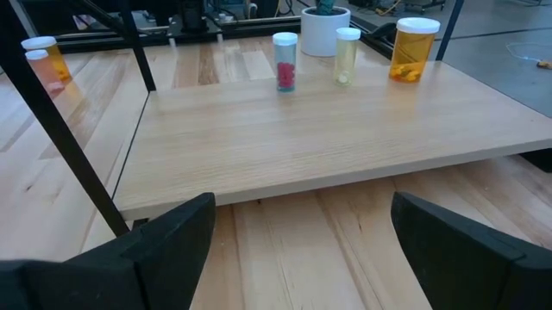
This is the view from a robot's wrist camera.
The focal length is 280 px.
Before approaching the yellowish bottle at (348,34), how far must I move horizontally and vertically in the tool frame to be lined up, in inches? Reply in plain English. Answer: Aligning the claw with the yellowish bottle at (348,34) in the tool frame takes 2.8 in to the right and 3.0 in up.
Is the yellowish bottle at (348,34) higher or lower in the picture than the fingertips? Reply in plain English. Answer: The yellowish bottle at (348,34) is higher in the picture.
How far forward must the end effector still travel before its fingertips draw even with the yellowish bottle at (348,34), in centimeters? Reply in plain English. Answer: The approach-axis offset between the TCP and the yellowish bottle at (348,34) is 25.9 cm.
